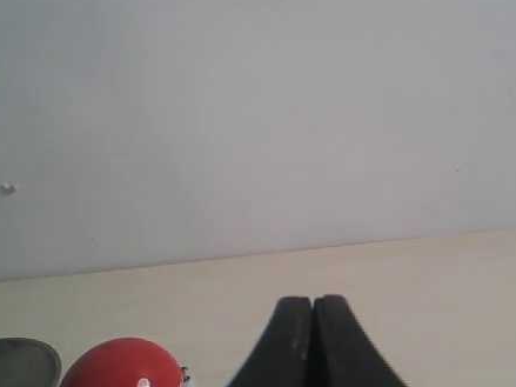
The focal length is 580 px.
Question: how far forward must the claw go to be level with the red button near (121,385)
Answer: about 23.5 cm

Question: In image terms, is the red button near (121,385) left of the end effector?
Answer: yes

